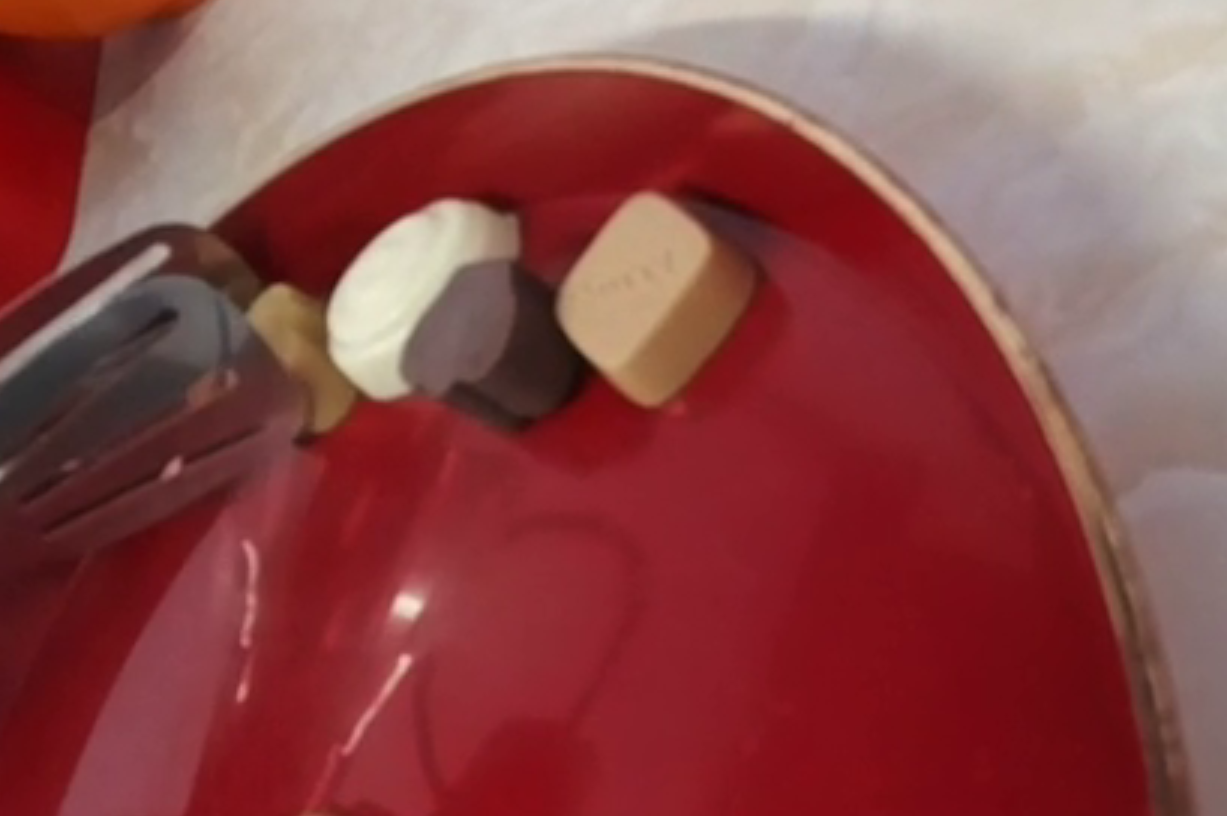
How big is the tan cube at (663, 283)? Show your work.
Physical span ≈ 2.4 cm
Edges: (597, 367), (707, 228)
Span in the image = sqrt((707 - 597)^2 + (367 - 228)^2) = 177 px
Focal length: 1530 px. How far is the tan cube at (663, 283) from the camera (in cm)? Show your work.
Distance from the camera = focal length * physical span / span in the image = 1530 * 2.4 / 177 = 20.7 cm
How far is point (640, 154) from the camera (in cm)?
22.2
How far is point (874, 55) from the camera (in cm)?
21.8
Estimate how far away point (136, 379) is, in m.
0.244
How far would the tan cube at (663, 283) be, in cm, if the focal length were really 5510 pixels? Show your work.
Distance from the camera = focal length * physical span / span in the image = 5510 * 2.4 / 177 = 74.7 cm
